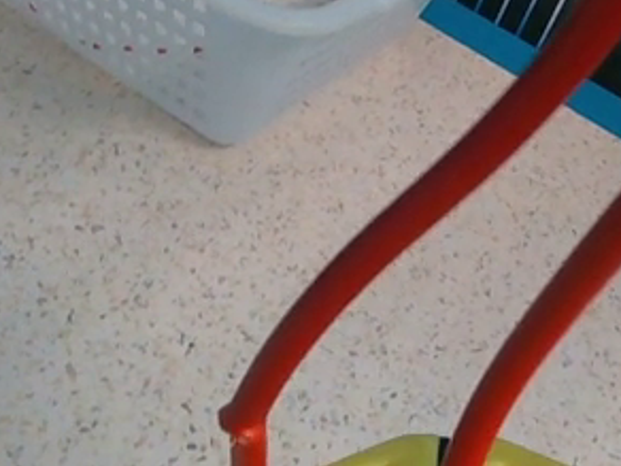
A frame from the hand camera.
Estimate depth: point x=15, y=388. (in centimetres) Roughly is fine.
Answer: 31 cm.
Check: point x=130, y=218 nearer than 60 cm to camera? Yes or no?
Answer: Yes.
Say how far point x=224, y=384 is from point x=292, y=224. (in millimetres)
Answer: 94 mm.
